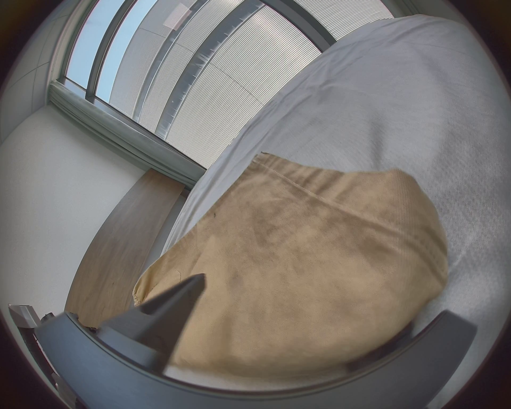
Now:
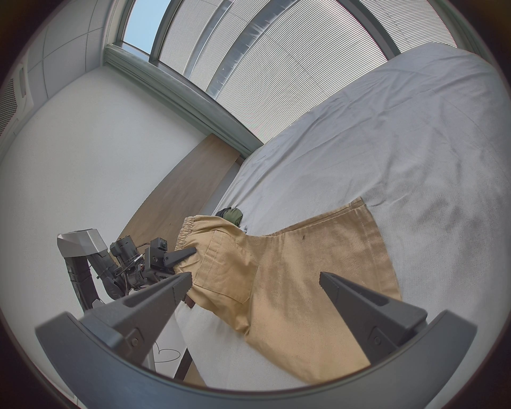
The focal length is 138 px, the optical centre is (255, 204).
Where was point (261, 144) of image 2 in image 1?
[205, 171]
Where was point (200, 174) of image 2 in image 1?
[139, 218]
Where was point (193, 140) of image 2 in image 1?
[131, 180]
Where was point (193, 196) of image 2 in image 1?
[133, 245]
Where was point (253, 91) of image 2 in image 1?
[186, 115]
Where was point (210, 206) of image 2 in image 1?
[156, 254]
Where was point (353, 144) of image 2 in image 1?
[288, 135]
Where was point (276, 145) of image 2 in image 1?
[213, 170]
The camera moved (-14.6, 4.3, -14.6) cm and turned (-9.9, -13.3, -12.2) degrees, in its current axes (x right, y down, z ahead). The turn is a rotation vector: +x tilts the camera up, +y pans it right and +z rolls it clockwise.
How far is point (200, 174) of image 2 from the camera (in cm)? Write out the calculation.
Match in image 1: (139, 218)
Lens distortion: too large to triangulate
Depth ≈ 113.7 cm
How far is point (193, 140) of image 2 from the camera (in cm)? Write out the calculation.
Match in image 1: (131, 180)
Lens distortion: too large to triangulate
Depth ≈ 125.9 cm
